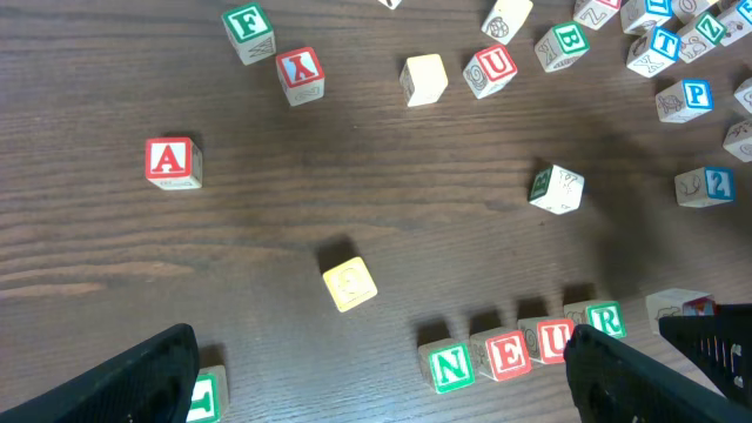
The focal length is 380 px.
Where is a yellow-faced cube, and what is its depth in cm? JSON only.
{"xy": [350, 286], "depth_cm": 26.9}
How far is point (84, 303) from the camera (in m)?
0.265
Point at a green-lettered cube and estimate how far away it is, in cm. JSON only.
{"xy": [249, 28], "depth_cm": 29.4}
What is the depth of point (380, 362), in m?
0.291
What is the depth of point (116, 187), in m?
0.284
